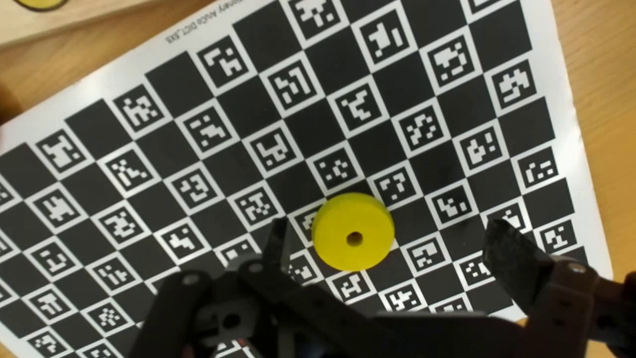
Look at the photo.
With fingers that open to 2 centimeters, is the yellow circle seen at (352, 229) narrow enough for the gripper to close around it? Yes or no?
No
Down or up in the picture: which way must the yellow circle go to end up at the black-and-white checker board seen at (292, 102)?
Up
